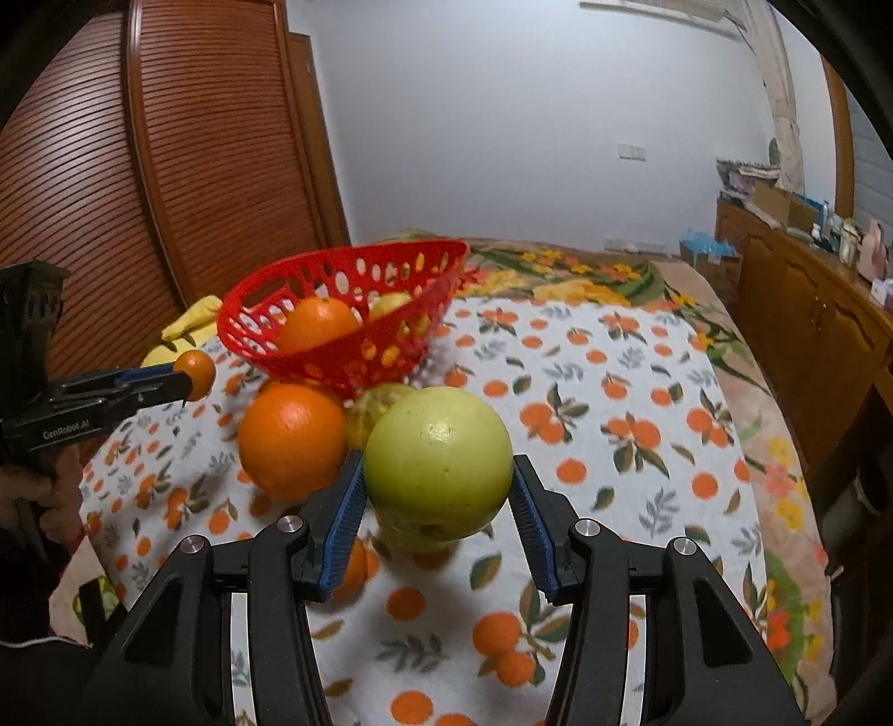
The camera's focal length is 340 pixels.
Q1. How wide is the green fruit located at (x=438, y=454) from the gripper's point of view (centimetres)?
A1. 5.0 cm.

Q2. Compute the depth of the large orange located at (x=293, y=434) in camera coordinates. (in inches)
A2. 7.3 in.

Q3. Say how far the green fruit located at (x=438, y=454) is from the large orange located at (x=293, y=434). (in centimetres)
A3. 12.2 cm.

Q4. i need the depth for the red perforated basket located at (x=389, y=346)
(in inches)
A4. 9.2 in.

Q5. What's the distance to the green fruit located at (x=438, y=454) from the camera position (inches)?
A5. 3.9 in.

